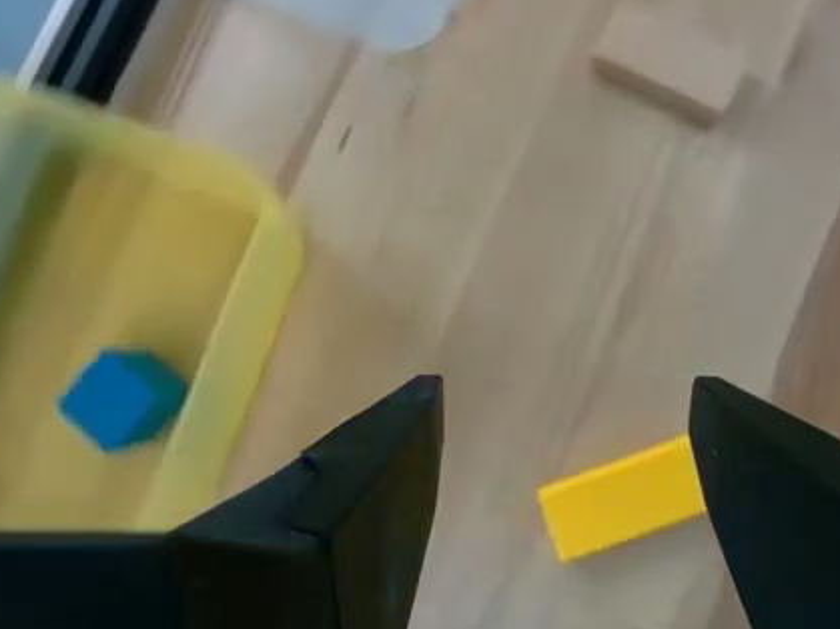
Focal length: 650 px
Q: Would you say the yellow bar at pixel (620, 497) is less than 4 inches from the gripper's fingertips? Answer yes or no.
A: no
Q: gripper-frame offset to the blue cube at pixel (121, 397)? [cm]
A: Measured from the fingertips in the gripper's own frame, the blue cube at pixel (121, 397) lies 16.3 centimeters left, 6.6 centimeters down and 12.2 centimeters forward.
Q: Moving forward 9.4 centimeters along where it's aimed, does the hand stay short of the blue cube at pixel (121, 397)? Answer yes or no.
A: yes
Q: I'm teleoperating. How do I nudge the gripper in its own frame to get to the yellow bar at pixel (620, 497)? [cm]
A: It's 3.0 centimeters right, 10.9 centimeters down and 12.0 centimeters forward in the gripper's frame.
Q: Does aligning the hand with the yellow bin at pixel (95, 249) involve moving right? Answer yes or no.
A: no
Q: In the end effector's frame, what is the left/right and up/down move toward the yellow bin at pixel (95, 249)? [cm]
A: To center the yellow bin at pixel (95, 249) on the tool axis, the gripper moves 19.7 centimeters left and 2.2 centimeters down.
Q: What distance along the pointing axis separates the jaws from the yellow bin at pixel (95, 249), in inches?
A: 6.9 inches ahead.
